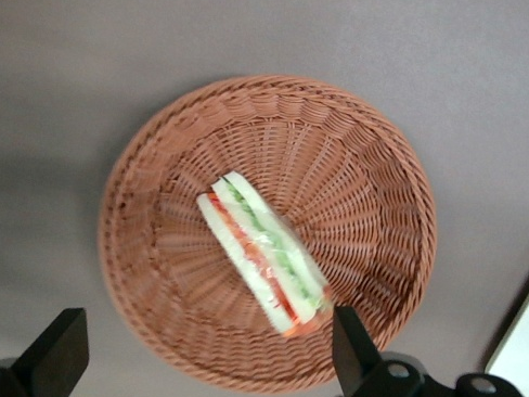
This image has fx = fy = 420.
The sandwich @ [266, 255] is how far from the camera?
I'd estimate 342 millimeters.
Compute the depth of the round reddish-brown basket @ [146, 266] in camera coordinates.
Its depth is about 396 millimeters.
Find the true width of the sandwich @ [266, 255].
56 millimeters
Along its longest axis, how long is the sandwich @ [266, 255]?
I'd put the sandwich @ [266, 255] at 152 millimeters.
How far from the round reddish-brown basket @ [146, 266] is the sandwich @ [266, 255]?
It comes to 126 millimeters.
